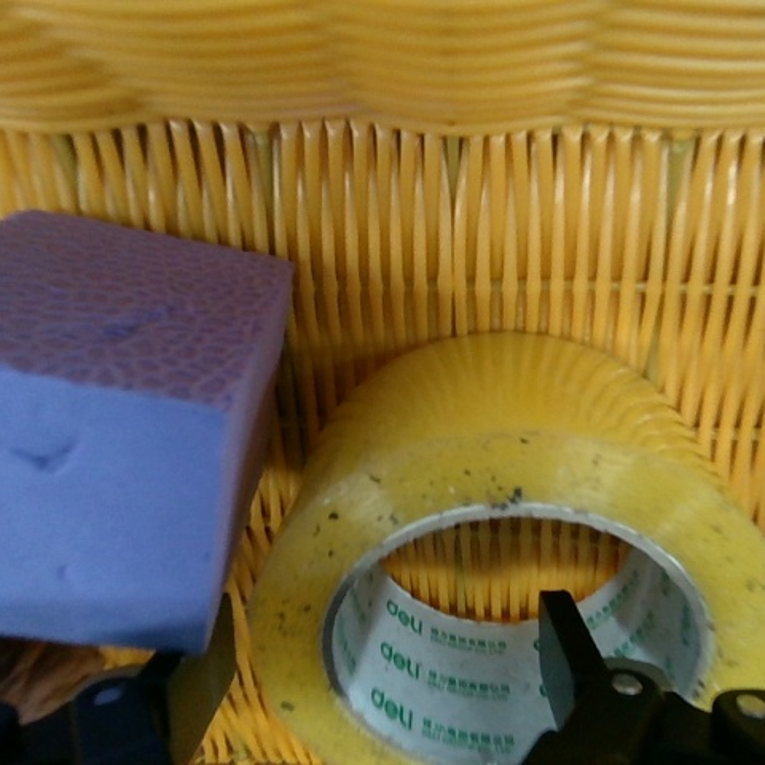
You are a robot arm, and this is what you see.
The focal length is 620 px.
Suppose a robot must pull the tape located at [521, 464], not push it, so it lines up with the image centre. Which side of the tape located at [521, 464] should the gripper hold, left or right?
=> Left
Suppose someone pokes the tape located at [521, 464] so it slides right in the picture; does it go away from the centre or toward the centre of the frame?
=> Away from the centre
